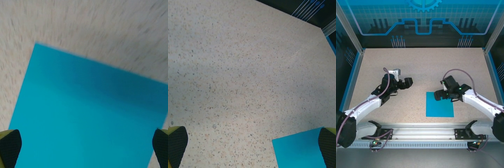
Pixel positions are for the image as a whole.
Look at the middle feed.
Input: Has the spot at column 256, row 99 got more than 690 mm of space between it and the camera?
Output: no
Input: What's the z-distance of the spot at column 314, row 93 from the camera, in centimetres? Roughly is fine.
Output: 43 cm
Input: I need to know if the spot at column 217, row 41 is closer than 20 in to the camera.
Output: yes
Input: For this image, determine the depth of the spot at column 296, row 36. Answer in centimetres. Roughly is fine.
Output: 54 cm
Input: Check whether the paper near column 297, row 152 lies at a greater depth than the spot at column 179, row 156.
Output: yes
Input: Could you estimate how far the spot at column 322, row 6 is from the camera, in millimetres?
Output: 622 mm
